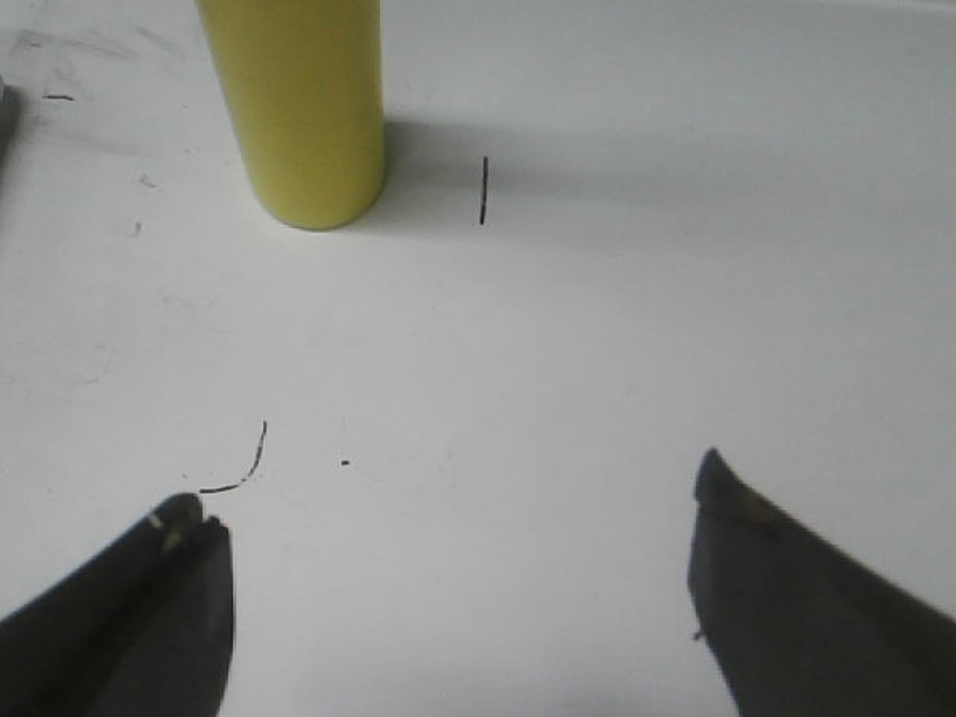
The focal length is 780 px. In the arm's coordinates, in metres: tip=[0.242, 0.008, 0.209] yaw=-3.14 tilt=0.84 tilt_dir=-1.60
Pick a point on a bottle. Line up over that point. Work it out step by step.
Bottle: at (294, 32)
Going straight down, the gripper lands at: (444, 664)
Error right in the picture ≈ -0.046 m
Error up in the picture ≈ 0.172 m
Picture right, in the arm's axes = (cos(yaw), sin(yaw)) = (cos(-3.14), sin(-3.14)) = (-1.000, -0.002)
Picture up, in the arm's axes = (-sin(yaw), cos(yaw)) = (0.002, -1.000)
Move = error right · picture right + error up · picture up = -0.046 · (-1.000, -0.002) + 0.172 · (0.002, -1.000) = (0.046, -0.172) m
Goal = tip + move = (0.242, 0.008) + (0.046, -0.172) = (0.288, -0.164) m
Distance to move = √(0.046² + (-0.172)²) = 0.178 m
Lined up before the move (within 0.02 m)? 0.178 ≥ 0.02, so no
